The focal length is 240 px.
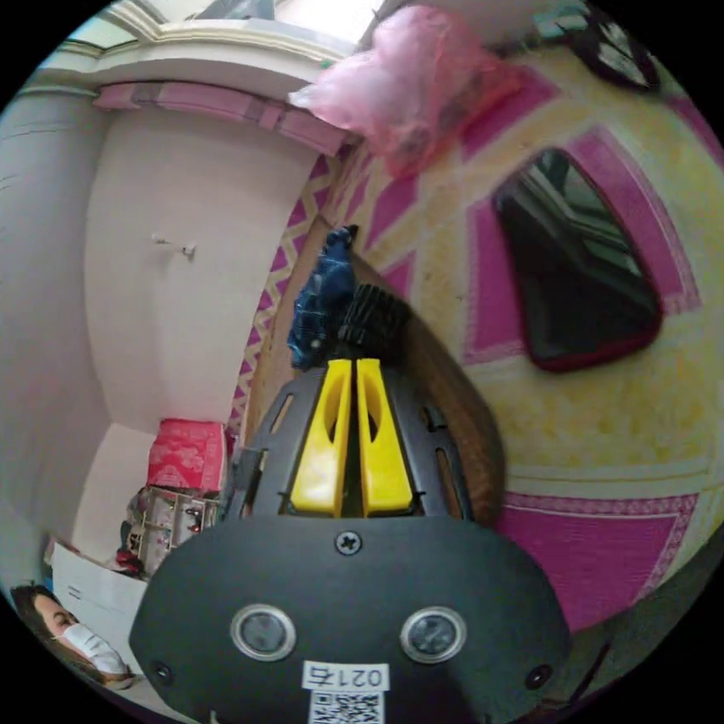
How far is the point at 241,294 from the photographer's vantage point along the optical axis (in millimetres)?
1827

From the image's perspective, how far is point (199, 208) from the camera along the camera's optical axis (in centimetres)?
128.2

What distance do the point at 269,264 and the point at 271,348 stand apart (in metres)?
0.715

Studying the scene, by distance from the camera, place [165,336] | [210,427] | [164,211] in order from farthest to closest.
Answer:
[210,427] → [165,336] → [164,211]

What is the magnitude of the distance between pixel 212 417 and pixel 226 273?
6.065ft

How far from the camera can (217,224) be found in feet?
4.619

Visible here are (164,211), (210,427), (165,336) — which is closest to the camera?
(164,211)

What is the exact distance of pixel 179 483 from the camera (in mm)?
1986

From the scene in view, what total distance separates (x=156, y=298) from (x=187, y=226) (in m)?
0.707

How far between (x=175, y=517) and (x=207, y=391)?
155.2 centimetres

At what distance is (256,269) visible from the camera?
1.741 meters

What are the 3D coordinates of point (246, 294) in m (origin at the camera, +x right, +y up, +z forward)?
(-0.980, 0.577, 1.844)

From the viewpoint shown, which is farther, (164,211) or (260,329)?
(260,329)

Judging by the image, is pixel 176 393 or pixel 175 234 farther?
pixel 176 393

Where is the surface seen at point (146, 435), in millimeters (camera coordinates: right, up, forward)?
(-2975, -1039, 2387)

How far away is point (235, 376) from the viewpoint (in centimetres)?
233.9

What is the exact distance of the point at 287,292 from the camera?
5.534 feet

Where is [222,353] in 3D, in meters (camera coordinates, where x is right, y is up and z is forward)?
(-1.387, 0.076, 2.132)

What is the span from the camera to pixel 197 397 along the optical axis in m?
2.358

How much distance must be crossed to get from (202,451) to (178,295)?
180.8 centimetres

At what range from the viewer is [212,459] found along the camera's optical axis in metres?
2.333

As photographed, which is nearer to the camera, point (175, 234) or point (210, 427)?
point (175, 234)

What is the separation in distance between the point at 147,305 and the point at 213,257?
0.804m
